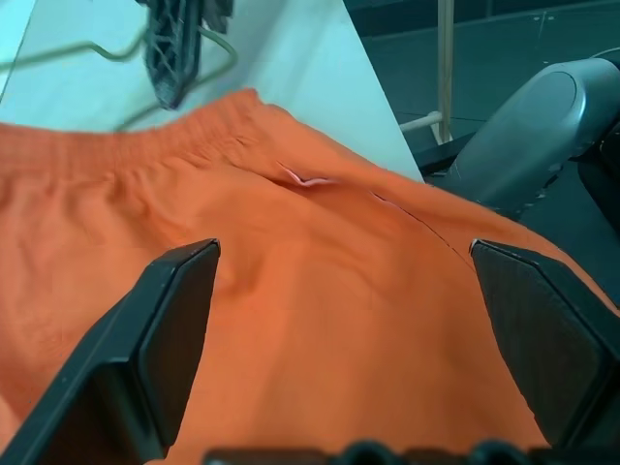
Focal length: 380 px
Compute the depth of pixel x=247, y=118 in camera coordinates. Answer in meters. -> About 0.242 m
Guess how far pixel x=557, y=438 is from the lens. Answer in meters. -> About 0.068 m
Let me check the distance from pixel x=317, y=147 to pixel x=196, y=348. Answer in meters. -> About 0.152 m
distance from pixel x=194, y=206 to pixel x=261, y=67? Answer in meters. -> About 0.150 m
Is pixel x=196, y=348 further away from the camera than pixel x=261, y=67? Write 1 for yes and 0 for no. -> 0
